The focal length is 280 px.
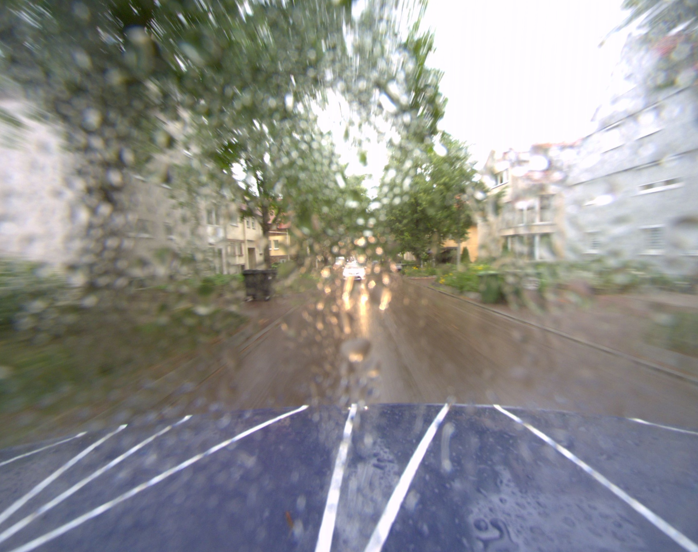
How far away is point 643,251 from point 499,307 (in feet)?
29.4

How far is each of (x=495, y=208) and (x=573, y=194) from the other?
640cm

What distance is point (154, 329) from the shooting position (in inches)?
218

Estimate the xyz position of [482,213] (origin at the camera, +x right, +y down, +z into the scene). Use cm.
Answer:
(699, -331, 1431)

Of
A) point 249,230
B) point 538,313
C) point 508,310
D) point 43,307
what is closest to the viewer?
point 43,307

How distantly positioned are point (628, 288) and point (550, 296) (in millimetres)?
3432

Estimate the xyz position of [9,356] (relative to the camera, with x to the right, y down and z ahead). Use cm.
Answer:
(-641, 150, 543)

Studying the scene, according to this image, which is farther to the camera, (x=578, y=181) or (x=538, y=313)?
(x=578, y=181)

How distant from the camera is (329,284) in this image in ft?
64.8

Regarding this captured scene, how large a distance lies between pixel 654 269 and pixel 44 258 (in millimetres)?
25199

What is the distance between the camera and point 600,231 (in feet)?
45.7

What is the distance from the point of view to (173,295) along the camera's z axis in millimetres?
12151

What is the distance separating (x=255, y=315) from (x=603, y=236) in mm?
17021

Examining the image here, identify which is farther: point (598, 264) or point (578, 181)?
point (578, 181)

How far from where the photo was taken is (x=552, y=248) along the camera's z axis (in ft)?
65.2

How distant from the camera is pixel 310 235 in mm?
22286

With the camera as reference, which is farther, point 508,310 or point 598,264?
point 598,264

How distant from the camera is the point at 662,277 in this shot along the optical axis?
31.2ft

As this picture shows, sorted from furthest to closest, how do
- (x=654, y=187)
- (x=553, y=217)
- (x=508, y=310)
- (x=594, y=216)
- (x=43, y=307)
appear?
(x=553, y=217)
(x=594, y=216)
(x=654, y=187)
(x=508, y=310)
(x=43, y=307)

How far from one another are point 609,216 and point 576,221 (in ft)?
6.97

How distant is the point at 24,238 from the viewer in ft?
37.2

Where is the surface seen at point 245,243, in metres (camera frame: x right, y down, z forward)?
(-9.56, -3.00, 25.61)

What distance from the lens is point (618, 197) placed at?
1282 centimetres
